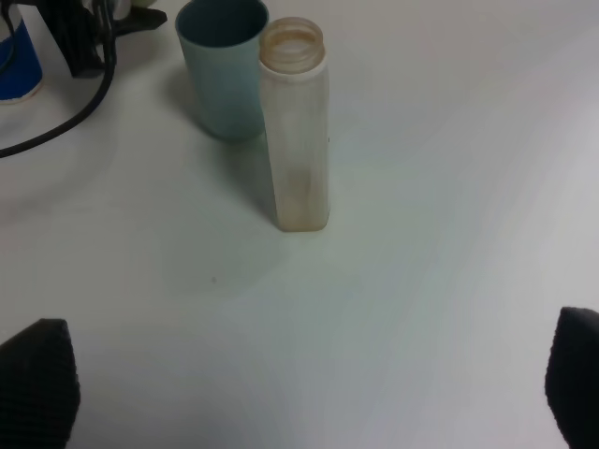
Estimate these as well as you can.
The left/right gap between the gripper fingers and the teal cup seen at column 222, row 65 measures 4.9 centimetres to the left.
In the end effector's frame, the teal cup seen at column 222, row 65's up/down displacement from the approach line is 2.1 centimetres up.
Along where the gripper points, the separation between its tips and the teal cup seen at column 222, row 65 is 32.2 centimetres.
